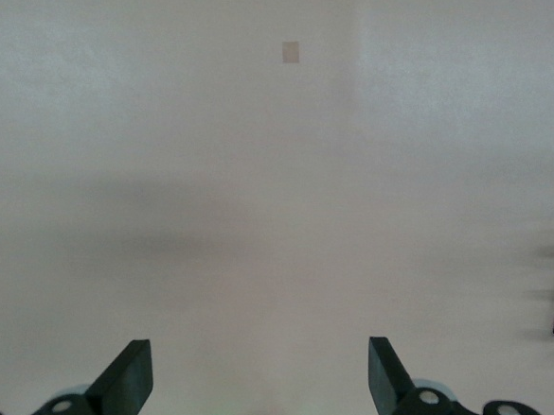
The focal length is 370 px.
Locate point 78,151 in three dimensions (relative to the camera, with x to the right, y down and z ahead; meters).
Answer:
(-0.309, -0.087, 0.573)

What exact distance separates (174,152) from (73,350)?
0.401 meters

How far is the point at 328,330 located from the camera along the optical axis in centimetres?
63.0

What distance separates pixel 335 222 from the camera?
58.8 cm

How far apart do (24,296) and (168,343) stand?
256 mm

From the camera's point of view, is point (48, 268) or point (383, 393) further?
point (48, 268)

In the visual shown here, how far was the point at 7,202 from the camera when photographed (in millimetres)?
594

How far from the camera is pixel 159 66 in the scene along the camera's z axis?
1.779ft

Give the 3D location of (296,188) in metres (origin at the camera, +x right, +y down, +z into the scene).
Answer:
(0.031, -0.030, 0.577)

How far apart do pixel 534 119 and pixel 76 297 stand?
79.2 centimetres

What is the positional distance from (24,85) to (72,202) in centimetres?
18.7

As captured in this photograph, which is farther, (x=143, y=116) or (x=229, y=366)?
(x=229, y=366)

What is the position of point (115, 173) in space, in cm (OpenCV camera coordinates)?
(-25.4, -5.4, 57.9)

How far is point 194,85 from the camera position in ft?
1.793

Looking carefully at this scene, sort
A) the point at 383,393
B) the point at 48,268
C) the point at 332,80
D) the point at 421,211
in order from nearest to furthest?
the point at 383,393 → the point at 332,80 → the point at 421,211 → the point at 48,268

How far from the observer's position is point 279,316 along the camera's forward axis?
626 millimetres

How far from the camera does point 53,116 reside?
56.2 centimetres

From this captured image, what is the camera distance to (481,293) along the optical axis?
1.993 feet

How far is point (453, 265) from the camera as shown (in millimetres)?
598

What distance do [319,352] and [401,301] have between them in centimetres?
16.7

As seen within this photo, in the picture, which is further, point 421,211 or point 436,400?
point 421,211

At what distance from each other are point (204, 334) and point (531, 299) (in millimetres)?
562

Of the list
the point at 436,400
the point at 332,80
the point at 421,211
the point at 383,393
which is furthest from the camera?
the point at 421,211
